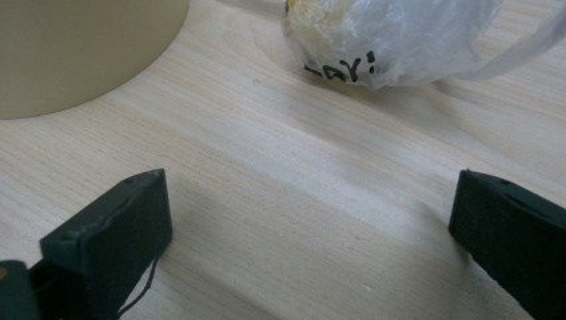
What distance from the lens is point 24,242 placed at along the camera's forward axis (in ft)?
0.317

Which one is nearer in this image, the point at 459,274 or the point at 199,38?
the point at 459,274

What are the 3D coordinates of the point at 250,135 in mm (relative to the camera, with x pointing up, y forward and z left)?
(10, 115, 13)

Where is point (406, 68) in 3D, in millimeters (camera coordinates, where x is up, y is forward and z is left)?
(32, 102, -44)

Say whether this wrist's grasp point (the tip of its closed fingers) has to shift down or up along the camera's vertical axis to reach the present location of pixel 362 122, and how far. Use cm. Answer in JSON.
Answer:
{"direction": "up", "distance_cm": 2.2}

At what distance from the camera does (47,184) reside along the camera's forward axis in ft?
0.348

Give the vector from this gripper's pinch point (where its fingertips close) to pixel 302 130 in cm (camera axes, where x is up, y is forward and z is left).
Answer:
(1.8, 0.4, 0.1)

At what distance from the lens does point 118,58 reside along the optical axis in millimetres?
119

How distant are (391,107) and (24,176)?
0.477 ft

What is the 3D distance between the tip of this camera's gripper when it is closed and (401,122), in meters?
0.045

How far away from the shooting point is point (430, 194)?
104 millimetres

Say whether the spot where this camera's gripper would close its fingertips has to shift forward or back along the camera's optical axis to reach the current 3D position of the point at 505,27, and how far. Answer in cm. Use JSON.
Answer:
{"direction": "forward", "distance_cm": 3.0}

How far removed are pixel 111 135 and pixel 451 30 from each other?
0.428 feet

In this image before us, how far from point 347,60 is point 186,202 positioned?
76 mm

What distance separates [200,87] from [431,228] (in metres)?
0.106

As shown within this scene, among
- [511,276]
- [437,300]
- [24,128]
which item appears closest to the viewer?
[511,276]

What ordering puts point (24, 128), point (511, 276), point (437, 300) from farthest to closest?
point (24, 128) → point (437, 300) → point (511, 276)

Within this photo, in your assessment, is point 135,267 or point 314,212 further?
point 314,212

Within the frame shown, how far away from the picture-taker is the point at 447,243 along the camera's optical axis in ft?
0.314

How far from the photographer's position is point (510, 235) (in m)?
0.065

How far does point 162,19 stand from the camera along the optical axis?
0.423 feet

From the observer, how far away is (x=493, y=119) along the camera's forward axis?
0.118m

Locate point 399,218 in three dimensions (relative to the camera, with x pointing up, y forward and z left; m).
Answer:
(-0.020, 0.100, -0.040)

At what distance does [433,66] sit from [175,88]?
0.337 feet

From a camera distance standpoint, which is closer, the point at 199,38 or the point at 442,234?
the point at 442,234

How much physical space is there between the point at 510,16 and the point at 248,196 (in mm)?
160

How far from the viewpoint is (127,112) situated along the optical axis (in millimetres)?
121
